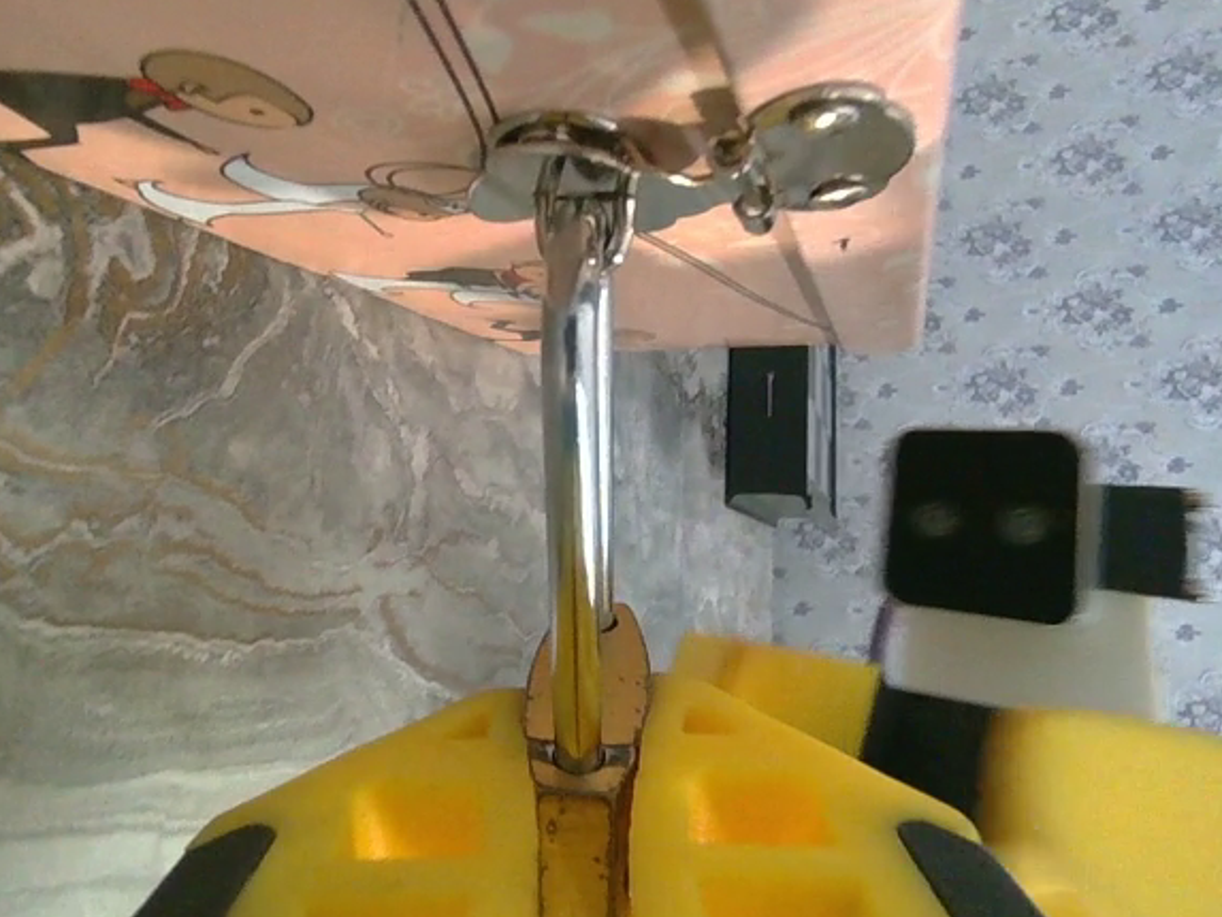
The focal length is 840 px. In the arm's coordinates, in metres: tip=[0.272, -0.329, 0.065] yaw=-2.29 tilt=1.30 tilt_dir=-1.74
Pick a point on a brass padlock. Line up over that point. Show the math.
Brass padlock: at (579, 549)
Going straight down, the gripper lands at: (227, 699)
Offset right in the picture ≈ -0.016 m (as if seen from straight overhead; perspective puts the point's pixel right of the landing spot)
Offset up in the picture ≈ 0.023 m
Picture right, in the arm's axes = (cos(yaw), sin(yaw)) = (cos(-2.29), sin(-2.29)) = (-0.659, -0.752)
Picture up, in the arm's axes = (-sin(yaw), cos(yaw)) = (0.752, -0.659)
Move = offset right · picture right + offset up · picture up = -0.016 · (-0.659, -0.752) + 0.023 · (0.752, -0.659) = (0.028, -0.003) m
New position = tip + move = (0.272, -0.329) + (0.028, -0.003) = (0.300, -0.332) m
Distance to move = √(0.028² + (-0.003)²) = 0.028 m
Lined up to begin with (within 0.02 m)? 0.028 ≥ 0.02, so no
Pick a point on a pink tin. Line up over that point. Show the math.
Pink tin: at (301, 37)
Going straight down, the gripper lands at: (227, 699)
Offset right in the picture ≈ -0.044 m (as if seen from straight overhead; perspective puts the point's pixel right of the landing spot)
Offset up in the picture ≈ 0.060 m
Picture right, in the arm's axes = (cos(yaw), sin(yaw)) = (cos(-2.29), sin(-2.29)) = (-0.659, -0.752)
Picture up, in the arm's axes = (-sin(yaw), cos(yaw)) = (0.752, -0.659)
Move = offset right · picture right + offset up · picture up = -0.044 · (-0.659, -0.752) + 0.060 · (0.752, -0.659) = (0.074, -0.006) m
New position = tip + move = (0.272, -0.329) + (0.074, -0.006) = (0.346, -0.335) m
Distance to move = √(0.074² + (-0.006)²) = 0.074 m
Lined up to begin with (within 0.02 m)? 0.074 ≥ 0.02, so no
